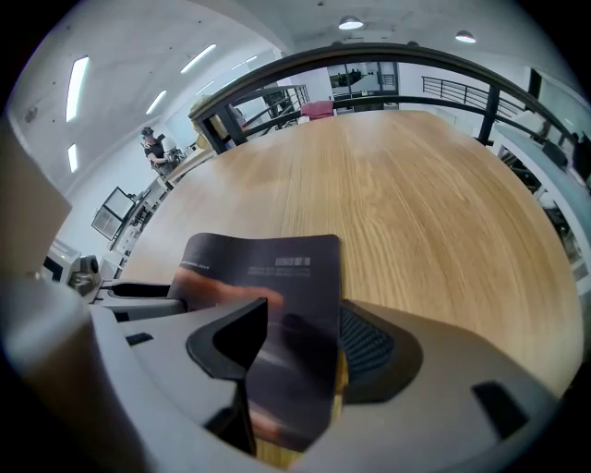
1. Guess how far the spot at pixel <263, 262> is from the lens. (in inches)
about 5.8 inches
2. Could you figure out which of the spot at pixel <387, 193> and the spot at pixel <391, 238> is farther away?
the spot at pixel <387, 193>
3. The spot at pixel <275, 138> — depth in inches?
about 16.3 inches
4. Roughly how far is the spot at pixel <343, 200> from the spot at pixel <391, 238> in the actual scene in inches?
about 2.9 inches
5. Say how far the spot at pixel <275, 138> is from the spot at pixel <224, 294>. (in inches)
about 18.8 inches
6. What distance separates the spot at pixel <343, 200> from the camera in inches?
about 6.7 inches
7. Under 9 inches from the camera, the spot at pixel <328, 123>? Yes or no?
no
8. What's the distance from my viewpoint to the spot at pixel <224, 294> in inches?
about 5.4 inches
